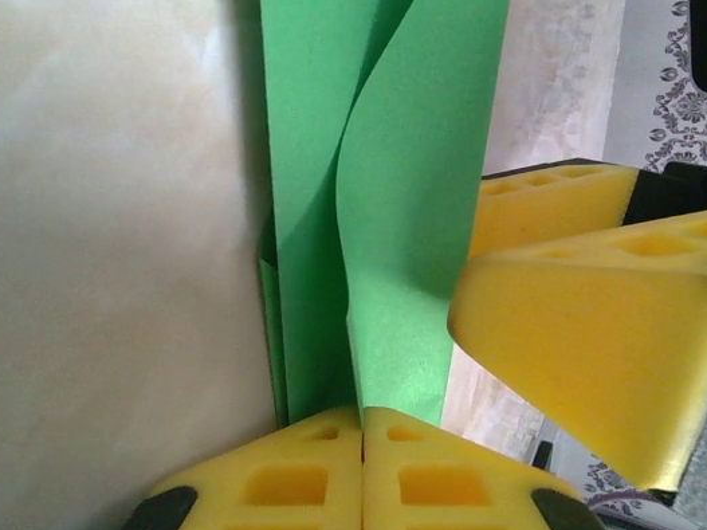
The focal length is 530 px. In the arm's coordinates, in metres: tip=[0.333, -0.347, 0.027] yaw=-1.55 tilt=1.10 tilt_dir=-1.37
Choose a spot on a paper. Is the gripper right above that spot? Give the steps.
Paper: pixel (387, 4)
Spot straight below the gripper: (363, 433)
Offset right in the image ≈ 0.006 m
Offset up in the image ≈ 0.071 m
Image right, in the arm's axes = (cos(yaw), sin(yaw)) = (cos(-1.55), sin(-1.55)) = (0.021, -1.000)
Image up, in the arm's axes = (-sin(yaw), cos(yaw)) = (1.000, 0.021)
Move = offset right × image right + offset up × image up = 0.006 × (0.021, -1.000) + 0.071 × (1.000, 0.021) = (0.071, -0.005) m
New position = tip + move = (0.333, -0.347) + (0.071, -0.005) = (0.404, -0.352) m
Distance to move = √(0.071² + (-0.005)²) = 0.071 m
Lined up (within 0.02 m)? 0.071 ≥ 0.02, so no
